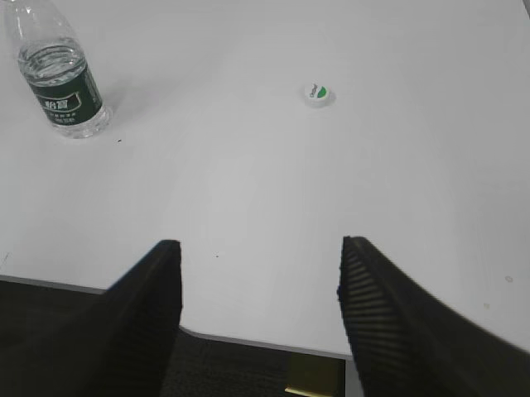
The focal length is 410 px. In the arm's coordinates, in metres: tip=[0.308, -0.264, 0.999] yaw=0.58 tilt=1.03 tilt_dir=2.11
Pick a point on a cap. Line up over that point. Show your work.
Cap: pixel (318, 95)
Going straight down, the gripper lands at: (241, 389)
Error right in the image ≈ 0.088 m
Error up in the image ≈ 0.318 m
Image right, in the arm's axes = (cos(yaw), sin(yaw)) = (cos(0.58), sin(0.58)) = (0.836, 0.548)
Image up, in the arm's axes = (-sin(yaw), cos(yaw)) = (-0.548, 0.836)
Move = error right * image right + error up * image up = 0.088 * (0.836, 0.548) + 0.318 * (-0.548, 0.836) = (-0.101, 0.314) m
Target = tip + move = (0.308, -0.264) + (-0.101, 0.314) = (0.207, 0.050) m
Distance to move = sqrt((-0.101)^2 + 0.314^2) = 0.330 m
Lined up already (within 0.02 m)? 0.330 >= 0.02, so no
